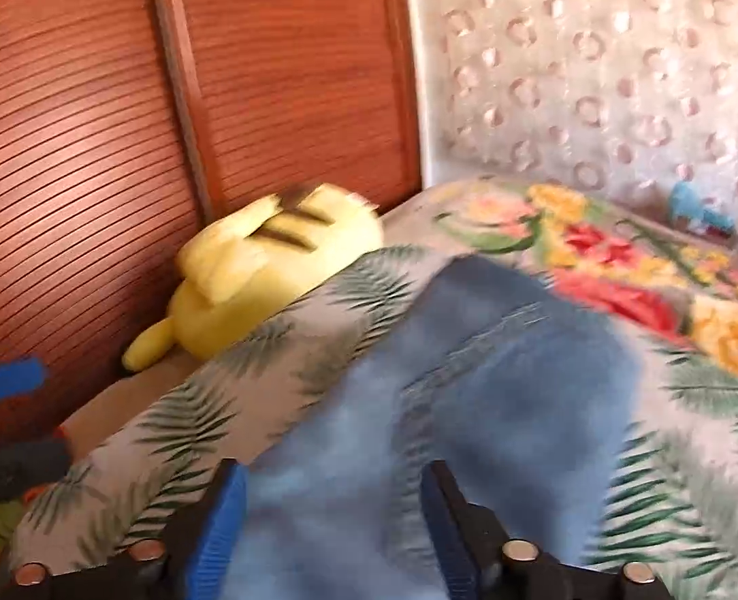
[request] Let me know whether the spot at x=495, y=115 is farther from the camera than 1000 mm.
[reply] Yes
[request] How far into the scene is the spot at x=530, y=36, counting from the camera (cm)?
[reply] The depth is 149.9 cm.
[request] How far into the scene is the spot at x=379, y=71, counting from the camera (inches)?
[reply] 39.6 in from the camera.
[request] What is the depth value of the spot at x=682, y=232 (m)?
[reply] It's 1.356 m away.
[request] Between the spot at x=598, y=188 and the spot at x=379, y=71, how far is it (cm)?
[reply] Looks like 119.4 cm.
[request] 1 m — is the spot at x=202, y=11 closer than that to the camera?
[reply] Yes
